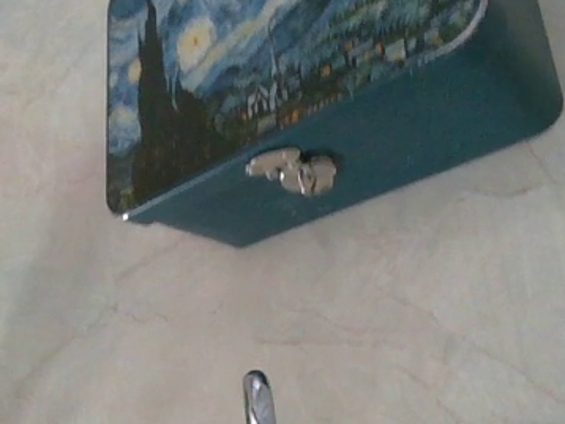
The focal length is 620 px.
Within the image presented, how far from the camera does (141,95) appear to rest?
0.27m

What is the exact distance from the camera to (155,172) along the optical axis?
0.25m

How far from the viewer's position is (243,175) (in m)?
0.24

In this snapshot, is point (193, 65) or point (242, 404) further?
point (242, 404)

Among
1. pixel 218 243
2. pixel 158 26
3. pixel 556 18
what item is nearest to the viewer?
pixel 556 18

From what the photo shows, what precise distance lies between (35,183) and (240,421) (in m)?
0.29

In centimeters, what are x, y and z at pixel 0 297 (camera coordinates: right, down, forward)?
(-22.1, 6.7, 47.2)

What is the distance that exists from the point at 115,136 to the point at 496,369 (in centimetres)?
18.6

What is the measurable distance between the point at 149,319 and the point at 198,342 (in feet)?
0.15

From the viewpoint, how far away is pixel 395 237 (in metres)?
0.26

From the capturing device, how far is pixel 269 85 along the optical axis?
22.1 cm

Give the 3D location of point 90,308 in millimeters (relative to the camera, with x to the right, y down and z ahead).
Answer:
(-123, 62, 389)

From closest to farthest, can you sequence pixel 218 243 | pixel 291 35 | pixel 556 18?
1. pixel 291 35
2. pixel 556 18
3. pixel 218 243

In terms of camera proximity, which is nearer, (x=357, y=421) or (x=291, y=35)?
(x=291, y=35)

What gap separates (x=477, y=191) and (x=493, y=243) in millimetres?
22

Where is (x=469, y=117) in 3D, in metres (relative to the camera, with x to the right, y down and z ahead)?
(0.062, -0.031, 0.214)

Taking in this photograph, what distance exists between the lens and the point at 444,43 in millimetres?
178

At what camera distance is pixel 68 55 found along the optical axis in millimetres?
497

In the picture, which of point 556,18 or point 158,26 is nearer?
point 556,18

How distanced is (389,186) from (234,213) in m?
0.07

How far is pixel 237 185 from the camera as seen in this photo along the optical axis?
24.3 cm

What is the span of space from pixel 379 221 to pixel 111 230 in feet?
0.65

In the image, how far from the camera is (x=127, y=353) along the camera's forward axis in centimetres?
35.3
